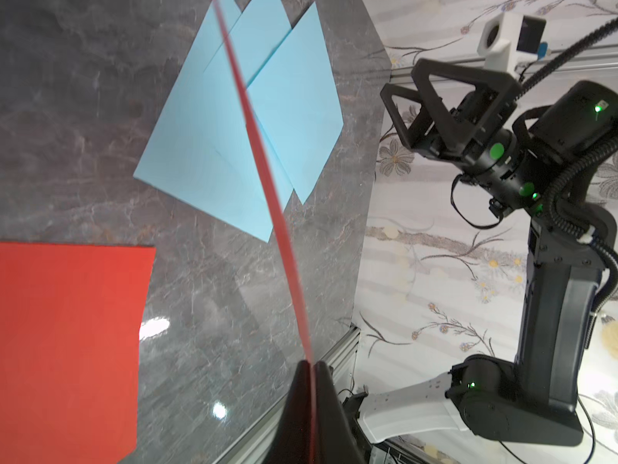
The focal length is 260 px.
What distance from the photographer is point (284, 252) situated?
0.421 m

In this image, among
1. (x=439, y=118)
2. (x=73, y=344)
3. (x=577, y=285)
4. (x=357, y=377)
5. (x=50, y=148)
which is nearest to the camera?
(x=50, y=148)

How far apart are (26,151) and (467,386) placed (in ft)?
1.714

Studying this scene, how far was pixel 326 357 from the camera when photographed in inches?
25.98

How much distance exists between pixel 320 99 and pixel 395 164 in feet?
1.327

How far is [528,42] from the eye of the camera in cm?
25.9

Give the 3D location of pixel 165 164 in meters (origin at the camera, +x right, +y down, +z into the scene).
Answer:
(-0.129, -0.057, 0.233)

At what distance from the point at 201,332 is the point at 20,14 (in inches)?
10.90

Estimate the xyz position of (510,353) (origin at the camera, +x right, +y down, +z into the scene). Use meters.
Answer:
(0.520, 0.293, 0.672)

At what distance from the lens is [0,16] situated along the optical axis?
0.142 meters

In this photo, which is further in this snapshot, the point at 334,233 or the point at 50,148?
the point at 334,233

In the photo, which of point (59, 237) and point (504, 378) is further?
point (504, 378)

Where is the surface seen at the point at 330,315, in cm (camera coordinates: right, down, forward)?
(5.3, 19.2, 64.4)

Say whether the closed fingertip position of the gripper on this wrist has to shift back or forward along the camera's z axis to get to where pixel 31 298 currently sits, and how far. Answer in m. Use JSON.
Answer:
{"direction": "forward", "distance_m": 0.077}

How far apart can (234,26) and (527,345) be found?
0.485 meters

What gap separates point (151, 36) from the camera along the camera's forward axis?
20.7 centimetres

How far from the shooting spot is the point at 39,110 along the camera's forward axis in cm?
16.1

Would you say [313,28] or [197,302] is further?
[313,28]

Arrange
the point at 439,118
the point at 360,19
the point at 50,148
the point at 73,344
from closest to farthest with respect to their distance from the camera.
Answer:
the point at 50,148
the point at 73,344
the point at 439,118
the point at 360,19

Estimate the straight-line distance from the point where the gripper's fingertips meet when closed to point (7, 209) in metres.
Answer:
0.203

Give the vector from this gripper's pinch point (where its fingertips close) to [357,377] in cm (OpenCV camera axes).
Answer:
(16.3, 41.1, 78.8)

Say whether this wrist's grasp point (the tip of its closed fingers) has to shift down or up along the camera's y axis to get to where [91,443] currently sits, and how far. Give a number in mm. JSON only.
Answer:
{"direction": "down", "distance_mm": 118}

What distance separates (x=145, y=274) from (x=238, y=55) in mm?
233

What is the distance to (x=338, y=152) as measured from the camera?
52.9 cm

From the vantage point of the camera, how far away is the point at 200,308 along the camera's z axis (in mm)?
294

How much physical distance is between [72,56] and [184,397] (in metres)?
0.311

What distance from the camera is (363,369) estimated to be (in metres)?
0.871
